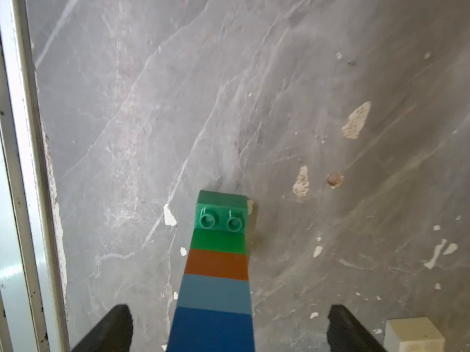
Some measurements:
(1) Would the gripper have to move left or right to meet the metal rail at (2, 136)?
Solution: left
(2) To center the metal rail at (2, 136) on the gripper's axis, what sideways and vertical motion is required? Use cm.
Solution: 13.8 cm to the left, 3.2 cm up
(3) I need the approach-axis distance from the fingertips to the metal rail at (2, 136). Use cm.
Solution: ~9.0 cm
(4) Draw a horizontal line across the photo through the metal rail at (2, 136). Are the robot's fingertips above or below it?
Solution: below
